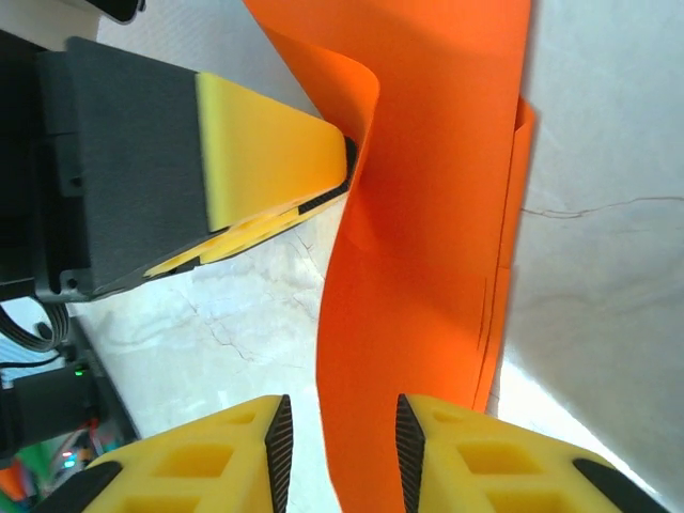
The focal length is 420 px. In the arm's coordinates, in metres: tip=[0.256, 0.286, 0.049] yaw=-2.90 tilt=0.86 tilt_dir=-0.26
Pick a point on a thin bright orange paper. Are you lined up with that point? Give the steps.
Thin bright orange paper: at (417, 77)
Where the gripper would land if it went straight down: (429, 376)
Error right in the picture: about -0.005 m
Error up in the picture: about 0.081 m
Picture right, in the arm's axes = (cos(yaw), sin(yaw)) = (cos(-2.90), sin(-2.90)) = (-0.971, -0.239)
Picture up, in the arm's axes = (-sin(yaw), cos(yaw)) = (0.239, -0.971)
Move = error right * picture right + error up * picture up = -0.005 * (-0.971, -0.239) + 0.081 * (0.239, -0.971) = (0.024, -0.077) m
Goal = tip + move = (0.256, 0.286) + (0.024, -0.077) = (0.280, 0.209) m
Distance to move = sqrt(0.024^2 + (-0.077)^2) = 0.081 m
Lined up (within 0.02 m)? 0.081 >= 0.02, so no
